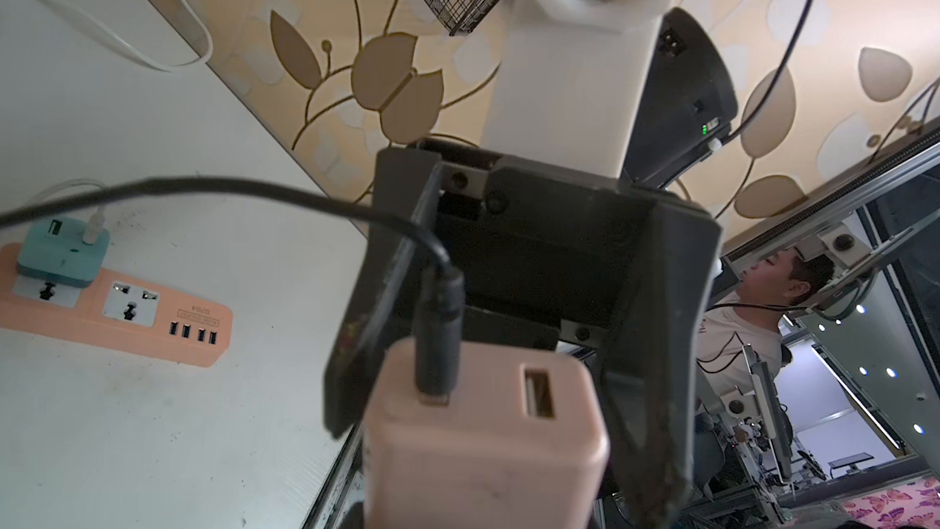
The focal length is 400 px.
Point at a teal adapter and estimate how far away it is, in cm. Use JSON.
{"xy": [54, 258], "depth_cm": 28.1}
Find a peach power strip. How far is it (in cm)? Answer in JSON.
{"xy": [130, 316], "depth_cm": 32.7}
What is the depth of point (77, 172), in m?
0.38
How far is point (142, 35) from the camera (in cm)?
51.6
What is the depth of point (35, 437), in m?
0.27
